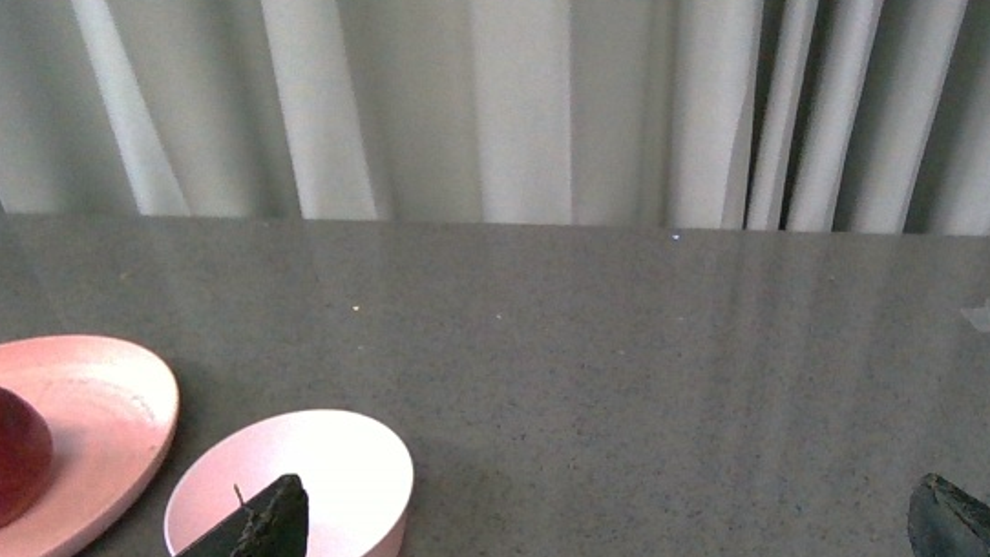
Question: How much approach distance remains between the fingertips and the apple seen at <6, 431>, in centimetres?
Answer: Approximately 23.7 centimetres.

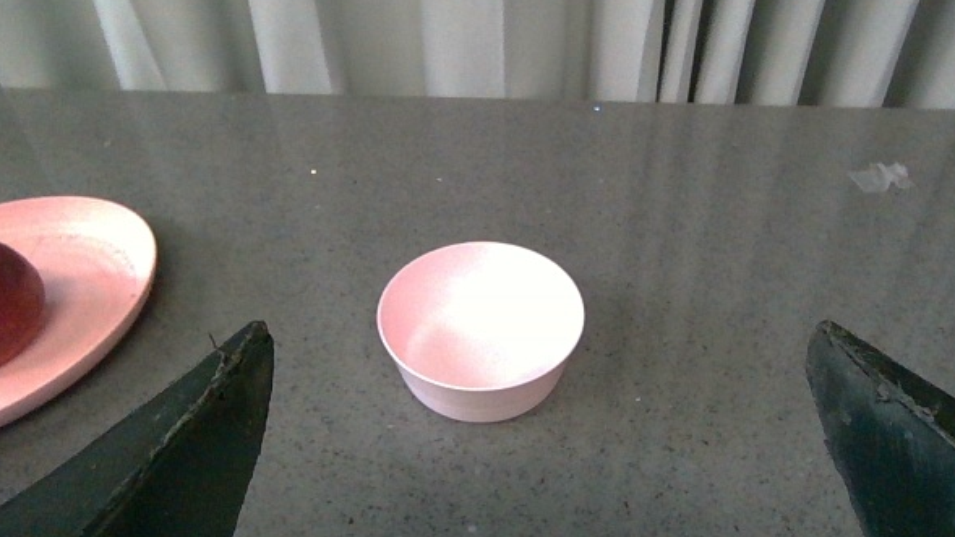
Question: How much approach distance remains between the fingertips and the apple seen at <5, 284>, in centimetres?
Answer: Approximately 21.9 centimetres.

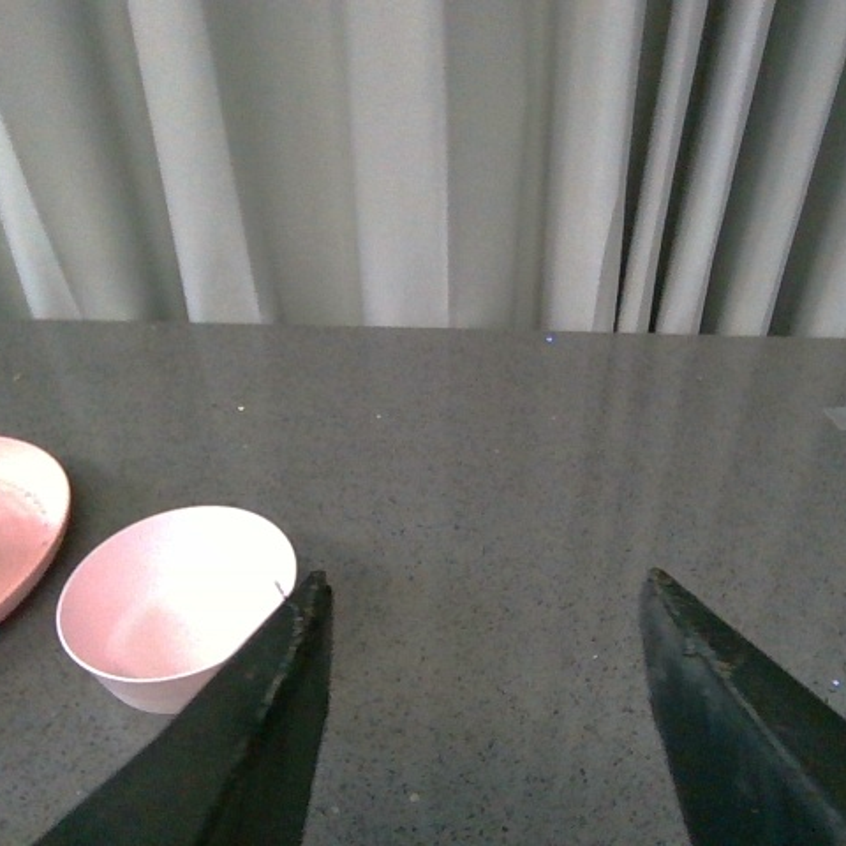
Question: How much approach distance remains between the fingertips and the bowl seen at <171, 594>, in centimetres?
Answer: Approximately 23.2 centimetres.

